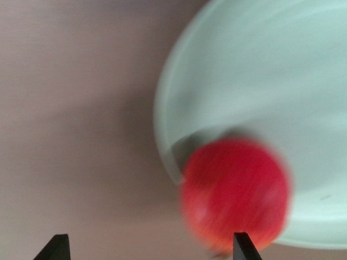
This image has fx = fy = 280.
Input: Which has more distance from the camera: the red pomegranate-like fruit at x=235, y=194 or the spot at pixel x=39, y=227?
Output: the spot at pixel x=39, y=227
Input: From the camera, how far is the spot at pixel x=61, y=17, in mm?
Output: around 195 mm
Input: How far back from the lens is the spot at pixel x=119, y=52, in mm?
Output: around 200 mm
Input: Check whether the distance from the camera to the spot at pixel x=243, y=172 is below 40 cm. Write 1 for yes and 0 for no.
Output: 1
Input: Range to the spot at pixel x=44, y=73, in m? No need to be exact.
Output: around 0.23 m
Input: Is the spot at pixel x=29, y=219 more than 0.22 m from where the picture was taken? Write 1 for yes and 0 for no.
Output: 1
